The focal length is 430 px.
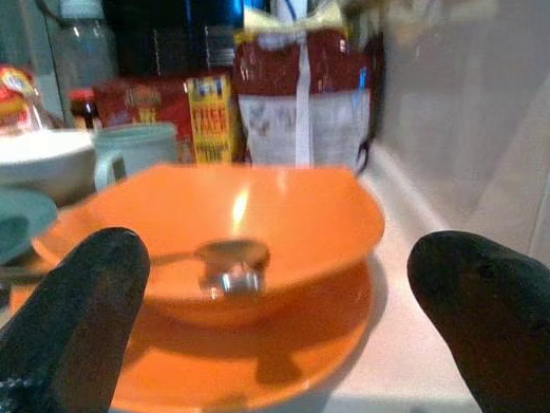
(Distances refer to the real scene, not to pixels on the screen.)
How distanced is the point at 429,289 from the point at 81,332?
72mm

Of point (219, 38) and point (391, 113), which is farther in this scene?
point (219, 38)

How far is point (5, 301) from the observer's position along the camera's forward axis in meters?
0.259

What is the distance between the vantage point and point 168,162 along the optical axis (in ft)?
1.293

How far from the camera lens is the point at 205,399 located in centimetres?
16.8

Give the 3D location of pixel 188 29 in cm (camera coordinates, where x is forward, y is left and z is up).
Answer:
(66.1, 13.4, 27.4)

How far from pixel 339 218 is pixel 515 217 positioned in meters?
0.096

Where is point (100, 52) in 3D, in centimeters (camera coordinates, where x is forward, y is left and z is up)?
(60.9, 25.2, 22.3)

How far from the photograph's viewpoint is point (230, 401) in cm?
16.5

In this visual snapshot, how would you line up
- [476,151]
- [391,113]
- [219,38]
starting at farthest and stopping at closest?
[219,38] > [391,113] > [476,151]

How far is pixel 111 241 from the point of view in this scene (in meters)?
0.085

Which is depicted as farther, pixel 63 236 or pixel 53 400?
pixel 63 236

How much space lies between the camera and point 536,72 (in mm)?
174

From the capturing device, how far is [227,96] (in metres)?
0.497

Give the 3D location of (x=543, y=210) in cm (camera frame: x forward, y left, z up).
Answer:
(16.8, -10.1, -0.2)

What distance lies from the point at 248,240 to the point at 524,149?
172 millimetres

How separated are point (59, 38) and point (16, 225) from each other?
14.68 inches

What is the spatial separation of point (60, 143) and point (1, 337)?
1.626ft

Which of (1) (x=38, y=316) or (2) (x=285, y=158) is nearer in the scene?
(1) (x=38, y=316)

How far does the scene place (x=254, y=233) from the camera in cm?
30.1

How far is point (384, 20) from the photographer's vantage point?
472mm

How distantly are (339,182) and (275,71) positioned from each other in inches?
9.04

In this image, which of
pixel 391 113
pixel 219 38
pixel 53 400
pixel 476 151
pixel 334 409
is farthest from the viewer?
pixel 219 38
